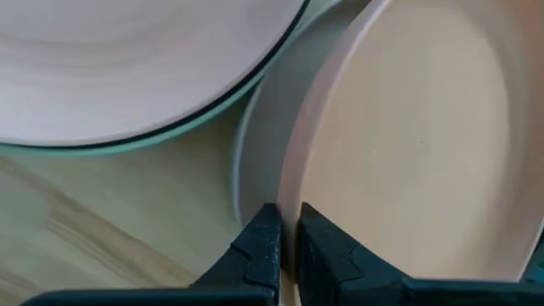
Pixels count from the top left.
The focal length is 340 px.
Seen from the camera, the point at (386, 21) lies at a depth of 12.1cm.
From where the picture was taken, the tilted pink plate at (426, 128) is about 14.8cm away.
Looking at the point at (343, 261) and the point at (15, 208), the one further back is the point at (15, 208).
